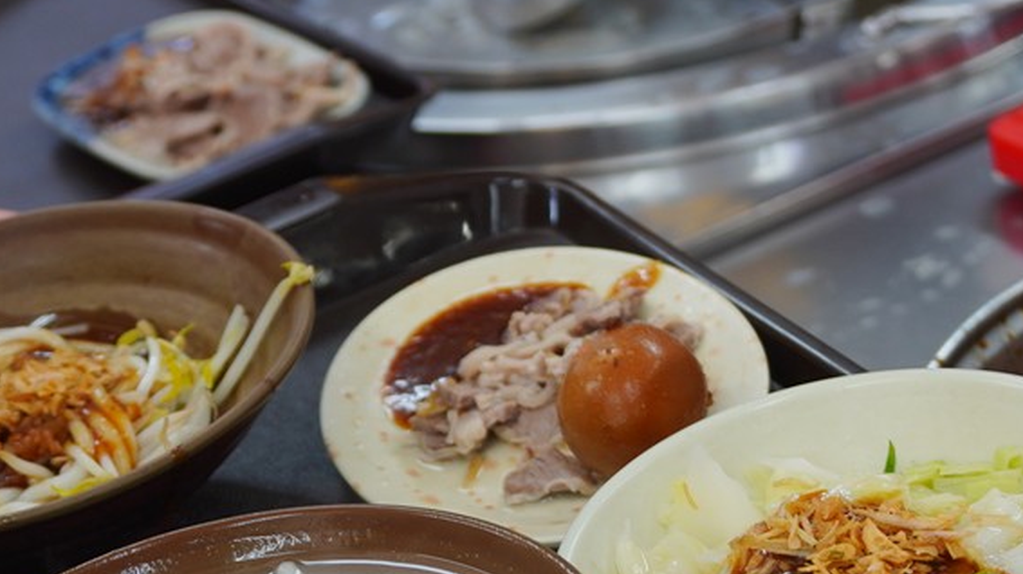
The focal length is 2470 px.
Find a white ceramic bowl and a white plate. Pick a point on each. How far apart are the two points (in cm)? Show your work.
White ceramic bowl: at (861, 446), depth ≈ 72.9 cm
White plate: at (482, 484), depth ≈ 79.9 cm
Difference in the image plane ≈ 11.0 cm
Depth difference = 79.9 − 72.9 = 7.0 cm
Distance = √(difference in the image plane² + depth difference²) = √(11.0² + 7.0²) = 13.0 cm
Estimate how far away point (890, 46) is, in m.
1.11
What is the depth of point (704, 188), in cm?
109.0
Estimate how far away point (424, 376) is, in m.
0.85
